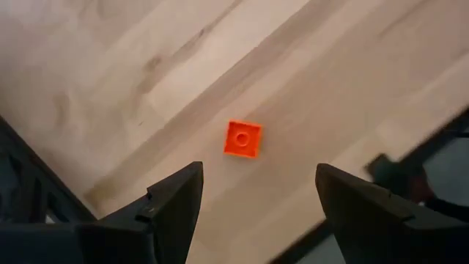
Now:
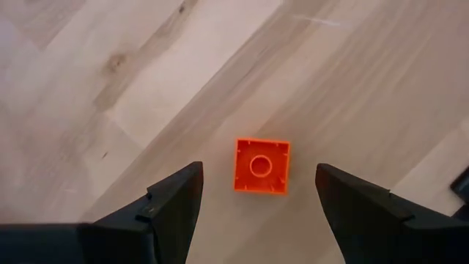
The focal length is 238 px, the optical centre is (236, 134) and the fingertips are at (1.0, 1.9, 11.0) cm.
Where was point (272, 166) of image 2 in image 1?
[249, 140]
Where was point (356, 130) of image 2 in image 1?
[310, 122]
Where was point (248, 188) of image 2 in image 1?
[232, 152]
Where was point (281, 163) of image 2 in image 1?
[255, 138]
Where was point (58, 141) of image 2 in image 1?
[110, 110]
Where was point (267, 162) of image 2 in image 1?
[246, 137]
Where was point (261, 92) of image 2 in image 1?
[248, 92]
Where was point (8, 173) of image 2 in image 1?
[74, 129]
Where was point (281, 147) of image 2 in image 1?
[255, 128]
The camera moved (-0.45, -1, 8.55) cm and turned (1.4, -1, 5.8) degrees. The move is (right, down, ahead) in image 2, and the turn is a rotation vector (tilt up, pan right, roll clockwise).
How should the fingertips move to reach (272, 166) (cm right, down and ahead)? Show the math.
In image 1: (249, 140)
Lens distortion: small
Corrected for the turn = (249, 140) rotated by (-1.4, 1, -5.8) degrees = (254, 144)
Shift in y = 144 − 166 = -22 px
Pixels from centre = 144 − 134 = 10 px
Depth = (focal length × move down − pixels from centre × move ahead) ÷ shift = (238 × (-1) − 10 × 8.55) ÷ (-22) = (-238 − 85.5) ÷ (-22) = -323.5 ÷ (-22) = 14.7 cm
Right of the camera = (x − centre x) × depth ÷ focal length = (272 − 236) × 14.7 ÷ 238 = 2.2 cm
Down from the camera = (y − centre y) × depth ÷ focal length = (166 − 134) × 14.7 ÷ 238 = 2.0 cm
From the fingertips = (right, down, depth) − fingertips = (2.2, 2.0, 14.7) − (1.0, 1.9, 11.0) = (1.2, 0.1, 3.7) cm
Between the fingers? no
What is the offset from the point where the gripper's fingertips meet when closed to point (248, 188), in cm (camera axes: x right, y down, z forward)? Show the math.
In image 1: (232, 152)
Lens distortion: small
Corrected for the turn = (232, 152) rotated by (-1.4, 1, -5.8) degrees = (238, 158)
Shift in y = 158 − 188 = -30 px
Pixels from centre = 158 − 134 = 24 px
Depth = (focal length × move down − pixels from centre × move ahead) ÷ shift = (238 × (-1) − 24 × 8.55) ÷ (-30) = (-238 − 205.2) ÷ (-30) = -443.2 ÷ (-30) = 14.8 cm
Right of the camera = (x − centre x) × depth ÷ focal length = (248 − 236) × 14.8 ÷ 238 = 0.7 cm
Down from the camera = (y − centre y) × depth ÷ focal length = (188 − 134) × 14.8 ÷ 238 = 3.4 cm
From the fingertips = (right, down, depth) − fingertips = (0.7, 3.4, 14.8) − (1.0, 1.9, 11.0) = (-0.3, 1.5, 3.8) cm
Between the fingers? no
